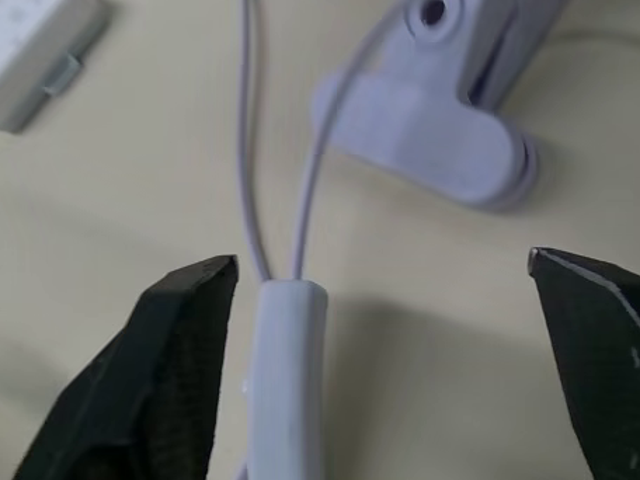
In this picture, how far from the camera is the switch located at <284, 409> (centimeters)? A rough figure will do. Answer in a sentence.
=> The switch located at <284, 409> appears at a camera distance of 14 cm.
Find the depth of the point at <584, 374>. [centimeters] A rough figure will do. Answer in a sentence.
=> In this image, the depth of the point at <584, 374> is roughly 8 cm.
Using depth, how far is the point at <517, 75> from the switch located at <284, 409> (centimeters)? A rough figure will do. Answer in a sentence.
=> The real-world distance between the point at <517, 75> and the switch located at <284, 409> is approximately 12 cm.
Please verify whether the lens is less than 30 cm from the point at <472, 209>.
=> yes
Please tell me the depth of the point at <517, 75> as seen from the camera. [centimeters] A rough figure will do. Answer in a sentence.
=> The point at <517, 75> appears at a camera distance of 17 cm.
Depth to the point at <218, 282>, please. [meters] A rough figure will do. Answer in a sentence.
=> The z-distance from the camera to the point at <218, 282> is 0.09 m.
